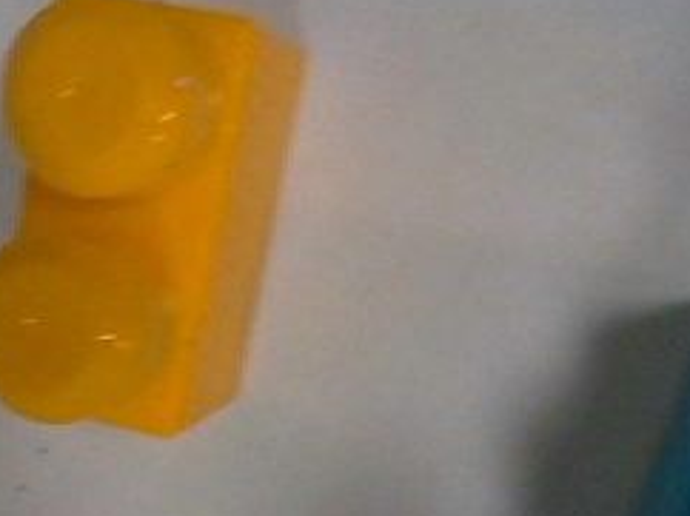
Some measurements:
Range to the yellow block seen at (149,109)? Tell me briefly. Roughly 16.4 cm.
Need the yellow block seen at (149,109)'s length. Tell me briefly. Somewhere around 6.4 cm.
